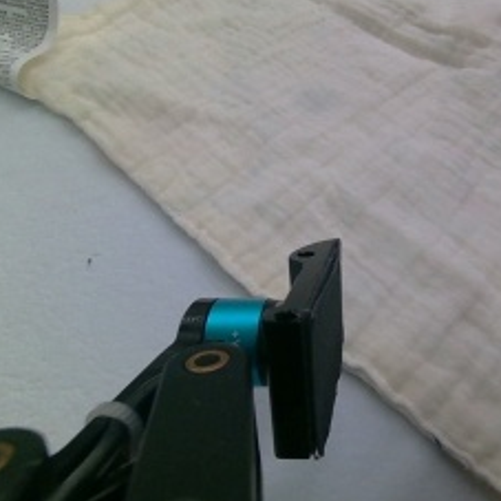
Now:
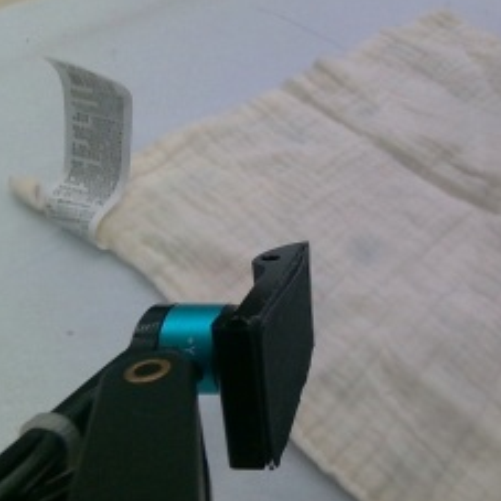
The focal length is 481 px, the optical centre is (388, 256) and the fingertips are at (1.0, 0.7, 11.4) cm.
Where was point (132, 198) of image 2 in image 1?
[66, 54]
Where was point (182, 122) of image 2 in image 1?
out of view
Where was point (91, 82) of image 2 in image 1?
out of view
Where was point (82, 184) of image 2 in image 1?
[7, 34]
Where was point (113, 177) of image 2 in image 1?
[41, 27]
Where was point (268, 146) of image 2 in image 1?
[217, 12]
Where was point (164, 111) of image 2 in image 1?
out of view
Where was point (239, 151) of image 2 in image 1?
[186, 15]
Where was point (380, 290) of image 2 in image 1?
[330, 134]
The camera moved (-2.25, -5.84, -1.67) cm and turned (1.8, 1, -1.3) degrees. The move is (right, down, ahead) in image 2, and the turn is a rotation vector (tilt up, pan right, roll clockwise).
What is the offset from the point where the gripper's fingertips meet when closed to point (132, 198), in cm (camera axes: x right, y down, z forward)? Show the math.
Same point in image 1: (66, 54)
Lens distortion: small
Corrected for the turn = (66, 54) rotated by (-1.8, -1, 1.3) degrees = (62, 62)
Shift in y = 62 - 198 = -136 px
Pixels from centre = 62 - 256 = -194 px
Depth = (focal length * move down - pixels from centre * move ahead) / shift = (481 * (-5.84) - (-194) * (-1.67)) / (-136) = (-2809.04 - 323.98) / (-136) = -3133.02 / (-136) = 23.0 cm
Right of the camera = (x - centre x) * depth / focal length = (132 - 388) * 23.0 / 481 = -12.2 cm
Down from the camera = (y - centre y) * depth / focal length = (198 - 256) * 23.0 / 481 = -2.8 cm
From the fingertips = (right, down, depth) - fingertips = (-12.2, -2.8, 23.0) - (1.0, 0.7, 11.4) = (-13.2, -3.5, 11.6) cm
Between the fingers? no
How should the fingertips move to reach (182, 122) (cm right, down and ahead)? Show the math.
Same point in image 1: out of view, so can't triangulate
Estimated depth: about 26.3 cm
Right of the camera: about -11.4 cm
Down from the camera: about -7.4 cm
From the fingertips = (right, down, depth) - fingertips = (-11.4, -7.4, 26.3) - (1.0, 0.7, 11.4) = (-12.4, -8.1, 14.9) cm
Between the fingers? no
